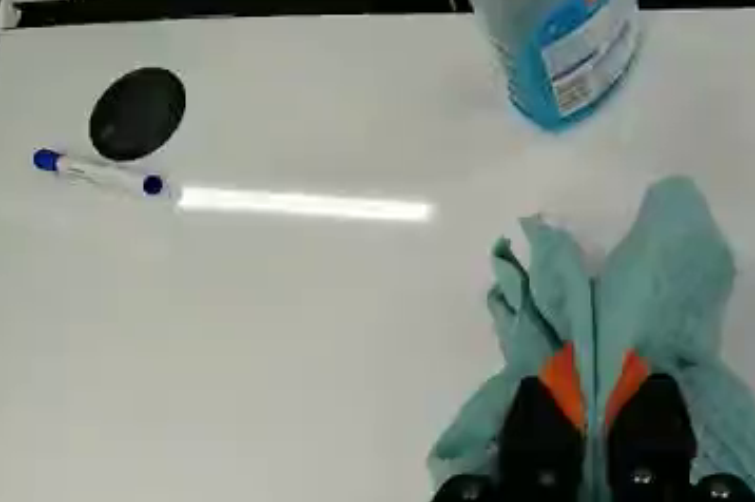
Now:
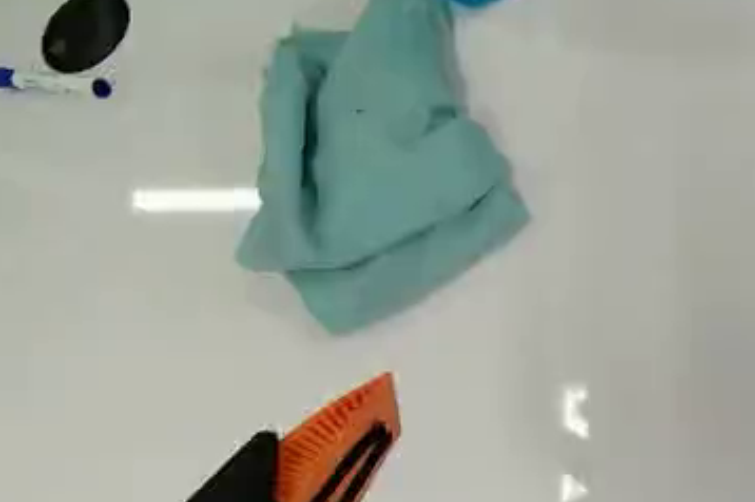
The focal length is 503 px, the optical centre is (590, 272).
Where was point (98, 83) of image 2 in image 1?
[149, 179]
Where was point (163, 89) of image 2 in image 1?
[219, 192]
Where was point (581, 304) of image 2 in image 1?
hidden
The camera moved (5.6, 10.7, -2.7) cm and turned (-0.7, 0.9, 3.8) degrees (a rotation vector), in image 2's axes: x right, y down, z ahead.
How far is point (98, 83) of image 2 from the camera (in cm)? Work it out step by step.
In image 1: (149, 179)
Lens distortion: too large to triangulate
Depth by eye ≈ 41.7 cm
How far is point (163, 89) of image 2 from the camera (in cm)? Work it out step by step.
In image 1: (219, 192)
Lens distortion: small
Without the rotation = (219, 192) rotated by (0.7, -0.9, -3.8) degrees = (201, 210)
Parallax in y = 210 - 89 = 121 px
Pixels from centre = 210 - 272 = -62 px
Depth = (focal length × move down - pixels from centre × move ahead) / parallax = (503 × 10.7 - (-62) × (-2.7)) / 121 = (5382.1 - 167.4) / 121 = 5214.7 / 121 = 43.1 cm
